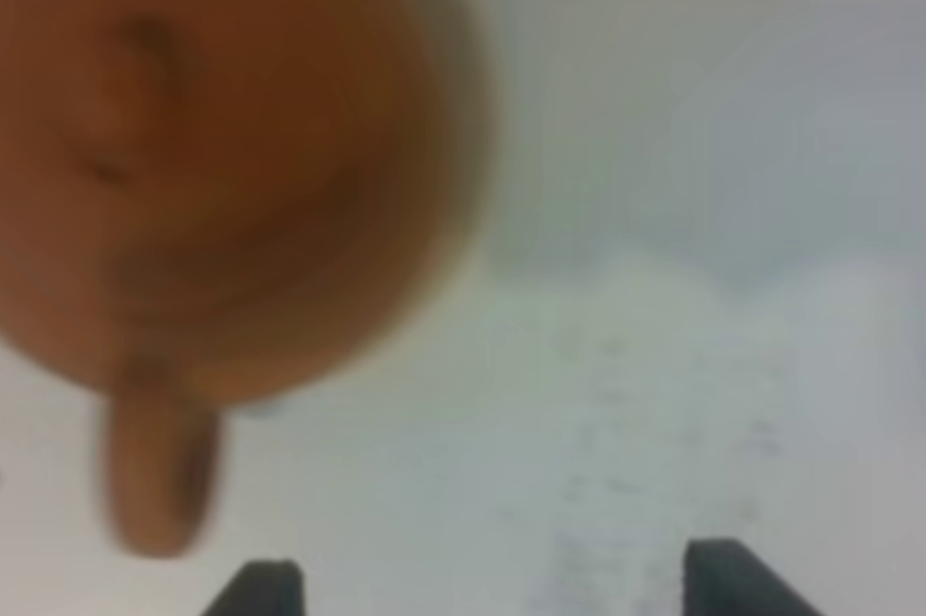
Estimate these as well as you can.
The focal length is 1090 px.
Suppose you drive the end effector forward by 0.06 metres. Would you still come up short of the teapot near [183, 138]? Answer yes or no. yes
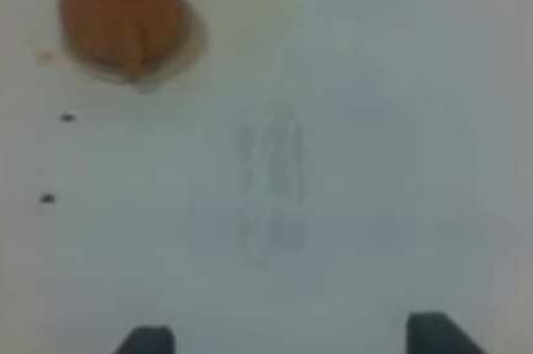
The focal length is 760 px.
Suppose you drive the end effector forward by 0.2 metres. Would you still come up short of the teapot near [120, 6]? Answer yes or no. yes
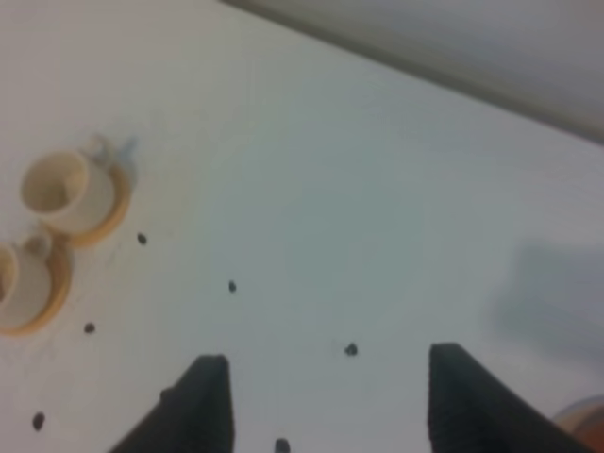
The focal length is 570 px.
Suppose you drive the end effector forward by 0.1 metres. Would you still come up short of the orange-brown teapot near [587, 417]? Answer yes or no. yes
